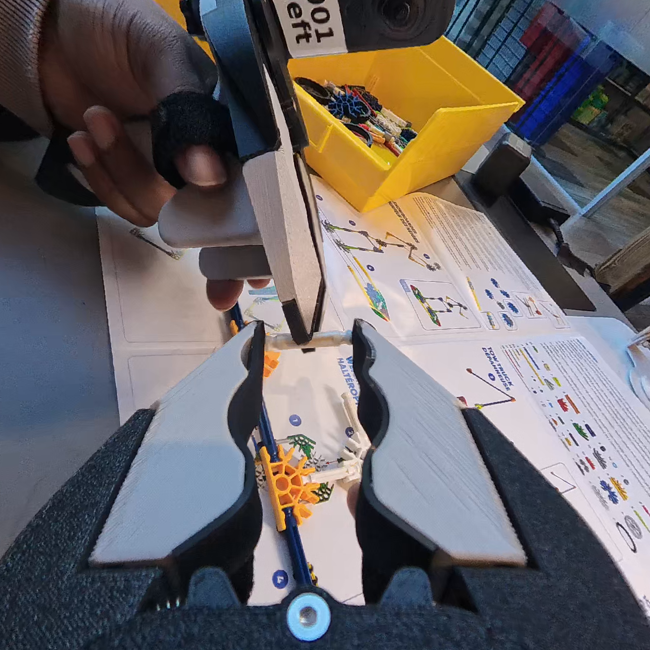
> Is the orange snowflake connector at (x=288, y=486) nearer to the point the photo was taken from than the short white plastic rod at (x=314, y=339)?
No.
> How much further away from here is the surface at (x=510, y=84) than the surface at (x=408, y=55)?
Around 416.6 cm.
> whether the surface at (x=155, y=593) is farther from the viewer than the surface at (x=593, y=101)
No.
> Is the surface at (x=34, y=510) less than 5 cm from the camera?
No.
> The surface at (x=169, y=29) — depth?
Around 17.1 cm.
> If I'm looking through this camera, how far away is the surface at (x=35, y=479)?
Around 13.5 cm.
